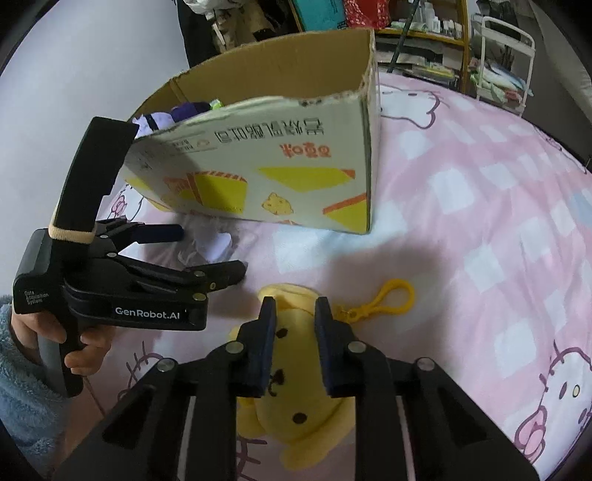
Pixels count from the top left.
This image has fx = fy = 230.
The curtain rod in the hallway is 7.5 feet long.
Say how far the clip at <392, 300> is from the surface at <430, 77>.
As the crow flies, the clip at <392, 300> to the surface at <430, 77> is 98.4 centimetres.
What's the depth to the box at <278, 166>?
In this image, the depth of the box at <278, 166> is roughly 12.0 centimetres.
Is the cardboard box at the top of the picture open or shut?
Open at the top
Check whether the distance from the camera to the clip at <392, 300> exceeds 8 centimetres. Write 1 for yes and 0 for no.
1
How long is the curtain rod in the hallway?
The curtain rod in the hallway is 7.5 feet long.
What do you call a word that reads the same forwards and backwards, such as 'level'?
A word that reads the same in both directions is called a palindrome.
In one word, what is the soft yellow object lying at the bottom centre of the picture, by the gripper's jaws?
Toy
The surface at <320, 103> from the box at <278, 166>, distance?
The estimated distance from the box at <278, 166> to the surface at <320, 103> is 4.9 centimetres.
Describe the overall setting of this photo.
Black gripping devices reach over a pink and white patterned cloth, and a hand in a fuzzy blue sleeve holds the one on the left. A carton printed with Korean text and yellow shapes rests on the cloth. Behind it are a cluttered shelf and a small white cart.
